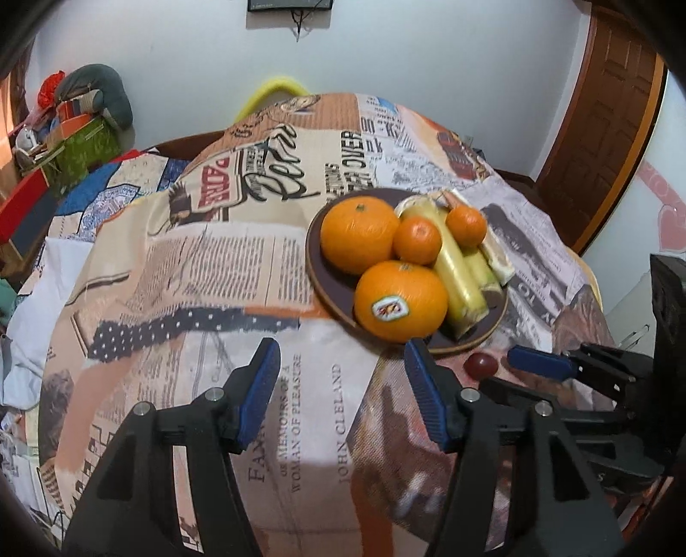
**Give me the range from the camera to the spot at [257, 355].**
Roughly 102 mm

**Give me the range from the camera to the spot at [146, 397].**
Roughly 120 mm

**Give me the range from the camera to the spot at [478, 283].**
Roughly 192 mm

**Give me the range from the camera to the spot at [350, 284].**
Roughly 205 mm

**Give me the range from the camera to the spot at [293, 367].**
Roughly 160 mm

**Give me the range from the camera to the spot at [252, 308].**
Roughly 183 mm

